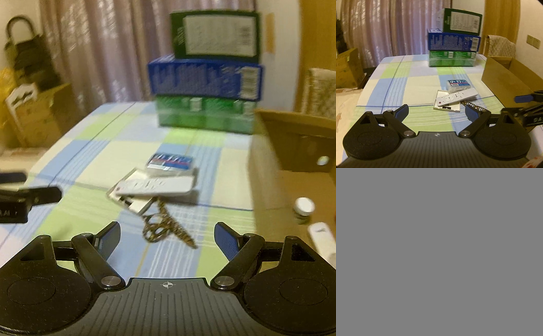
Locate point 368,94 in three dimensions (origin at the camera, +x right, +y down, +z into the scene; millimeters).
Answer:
(-285, 50, 326)

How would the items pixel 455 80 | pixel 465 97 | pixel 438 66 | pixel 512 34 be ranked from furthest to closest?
1. pixel 512 34
2. pixel 438 66
3. pixel 455 80
4. pixel 465 97

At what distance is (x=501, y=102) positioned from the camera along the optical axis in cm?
31.5

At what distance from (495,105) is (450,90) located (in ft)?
0.61

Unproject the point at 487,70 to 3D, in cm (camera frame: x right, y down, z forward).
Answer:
(22.0, -4.9, 38.5)

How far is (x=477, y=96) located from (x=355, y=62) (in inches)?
46.50

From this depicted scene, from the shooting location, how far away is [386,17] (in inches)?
39.78

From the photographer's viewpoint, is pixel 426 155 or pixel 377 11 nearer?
pixel 426 155

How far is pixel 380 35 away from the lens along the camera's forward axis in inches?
45.11

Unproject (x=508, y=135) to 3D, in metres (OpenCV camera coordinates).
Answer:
(0.050, 0.038, 0.046)

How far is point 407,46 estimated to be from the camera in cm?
134.2

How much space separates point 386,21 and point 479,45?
1.31 meters

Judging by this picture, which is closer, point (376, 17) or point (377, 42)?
point (376, 17)

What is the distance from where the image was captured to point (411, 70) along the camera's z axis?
18.94 inches

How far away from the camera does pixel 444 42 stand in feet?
1.45

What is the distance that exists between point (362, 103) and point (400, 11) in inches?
51.18

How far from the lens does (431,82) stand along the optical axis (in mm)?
409

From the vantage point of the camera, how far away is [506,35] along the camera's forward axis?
662 mm

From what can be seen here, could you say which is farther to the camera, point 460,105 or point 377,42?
point 377,42

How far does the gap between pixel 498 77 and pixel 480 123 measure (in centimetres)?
32.6

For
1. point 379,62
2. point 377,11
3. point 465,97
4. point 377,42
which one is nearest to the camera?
point 465,97

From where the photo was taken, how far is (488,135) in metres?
0.05

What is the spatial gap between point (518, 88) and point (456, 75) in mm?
297
